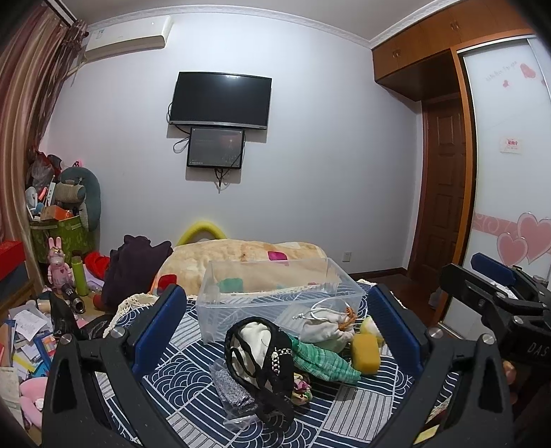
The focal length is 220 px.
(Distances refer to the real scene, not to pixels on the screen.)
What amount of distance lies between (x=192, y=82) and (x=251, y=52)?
1.844 feet

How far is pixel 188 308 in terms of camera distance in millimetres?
382

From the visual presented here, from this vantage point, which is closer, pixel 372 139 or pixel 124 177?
pixel 124 177

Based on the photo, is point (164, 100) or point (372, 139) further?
point (372, 139)

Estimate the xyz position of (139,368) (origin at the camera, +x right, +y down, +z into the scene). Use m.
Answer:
(-0.050, 0.053, 0.056)

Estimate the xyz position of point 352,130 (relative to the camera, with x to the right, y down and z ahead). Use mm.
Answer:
(689, -841, 1747)

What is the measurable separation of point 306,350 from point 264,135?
1587 mm

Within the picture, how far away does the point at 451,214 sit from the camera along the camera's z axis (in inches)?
62.40

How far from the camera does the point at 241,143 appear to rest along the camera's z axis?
58.08 inches

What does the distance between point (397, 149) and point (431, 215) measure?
30.81 inches

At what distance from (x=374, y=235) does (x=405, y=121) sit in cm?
132.4

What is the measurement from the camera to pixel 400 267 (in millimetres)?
2248

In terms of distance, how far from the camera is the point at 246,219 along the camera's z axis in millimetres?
1674

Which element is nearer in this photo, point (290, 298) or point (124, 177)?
point (290, 298)

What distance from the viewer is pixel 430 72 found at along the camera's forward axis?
1.193 metres

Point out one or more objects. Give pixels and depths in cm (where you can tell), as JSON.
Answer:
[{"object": "green cloth", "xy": [320, 360], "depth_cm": 21.0}, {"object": "beige quilt", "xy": [242, 257]}, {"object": "grey mesh bag", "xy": [235, 389]}, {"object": "white cloth", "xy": [252, 346], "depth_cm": 21.2}, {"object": "strap", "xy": [266, 361], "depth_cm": 17.7}, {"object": "bin", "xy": [277, 289], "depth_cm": 46.0}]

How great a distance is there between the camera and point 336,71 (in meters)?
1.601

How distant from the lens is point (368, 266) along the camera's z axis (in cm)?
209.6
